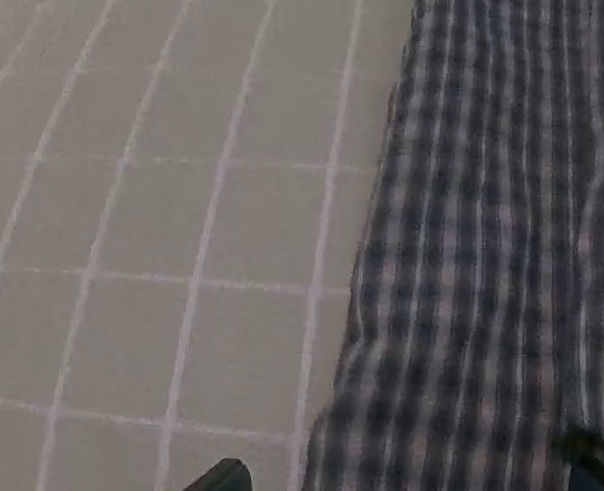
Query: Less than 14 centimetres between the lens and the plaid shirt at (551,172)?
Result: no
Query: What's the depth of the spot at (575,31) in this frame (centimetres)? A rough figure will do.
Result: 24
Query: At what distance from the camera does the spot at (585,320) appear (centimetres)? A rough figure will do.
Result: 18
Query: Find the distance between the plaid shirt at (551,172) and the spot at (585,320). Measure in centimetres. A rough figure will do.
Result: 6
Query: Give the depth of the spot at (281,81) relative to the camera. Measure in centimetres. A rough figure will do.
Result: 25
